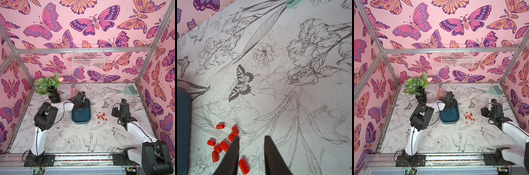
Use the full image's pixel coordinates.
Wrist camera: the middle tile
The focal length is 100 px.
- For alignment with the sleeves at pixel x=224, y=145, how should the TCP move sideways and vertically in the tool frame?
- left by 5.7 cm, down by 10.3 cm
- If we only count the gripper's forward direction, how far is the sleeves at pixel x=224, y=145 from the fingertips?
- approx. 6.5 cm
